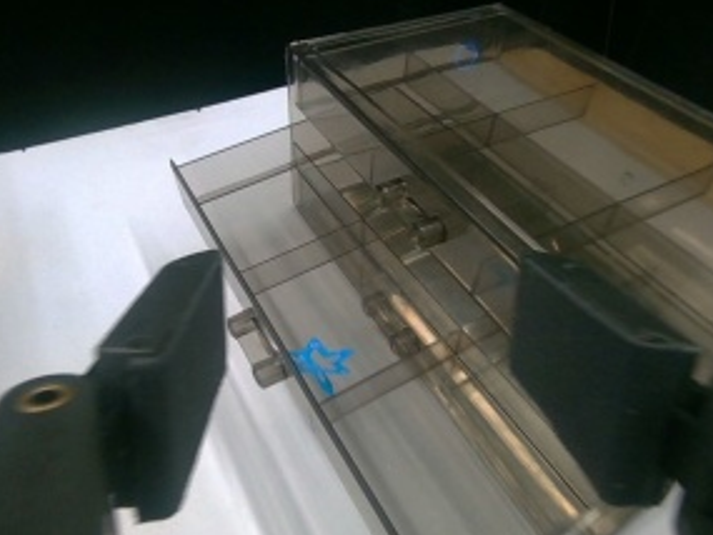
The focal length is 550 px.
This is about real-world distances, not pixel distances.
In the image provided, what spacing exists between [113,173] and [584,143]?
0.951 ft

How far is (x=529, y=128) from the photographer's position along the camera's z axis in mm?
269

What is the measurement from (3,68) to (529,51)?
0.731m

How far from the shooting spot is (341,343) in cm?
27.4

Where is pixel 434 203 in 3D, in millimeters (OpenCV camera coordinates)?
(28, -24, 203)

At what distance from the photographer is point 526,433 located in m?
0.241

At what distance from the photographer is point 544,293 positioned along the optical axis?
0.292 feet

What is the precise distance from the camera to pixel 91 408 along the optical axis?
0.060 m

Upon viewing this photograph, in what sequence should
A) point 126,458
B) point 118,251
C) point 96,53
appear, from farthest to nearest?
point 96,53 > point 118,251 > point 126,458

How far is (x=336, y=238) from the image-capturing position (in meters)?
0.295

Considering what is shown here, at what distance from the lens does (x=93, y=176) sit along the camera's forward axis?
1.168ft

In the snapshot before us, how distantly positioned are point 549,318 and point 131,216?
0.301 metres

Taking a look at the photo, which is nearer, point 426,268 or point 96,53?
point 426,268

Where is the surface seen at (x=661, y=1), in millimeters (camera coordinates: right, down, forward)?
(699, -615, 1289)

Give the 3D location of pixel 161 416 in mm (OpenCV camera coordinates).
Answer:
(-25, 19, 67)

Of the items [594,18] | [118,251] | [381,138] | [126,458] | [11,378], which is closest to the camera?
[126,458]

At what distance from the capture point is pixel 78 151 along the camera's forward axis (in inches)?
14.72

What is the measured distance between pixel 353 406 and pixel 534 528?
0.085 metres

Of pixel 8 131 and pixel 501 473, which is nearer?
pixel 501 473

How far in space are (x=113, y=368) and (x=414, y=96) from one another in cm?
25.7

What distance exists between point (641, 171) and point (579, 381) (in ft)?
0.707

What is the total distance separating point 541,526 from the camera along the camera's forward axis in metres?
0.216

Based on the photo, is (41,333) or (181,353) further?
(41,333)
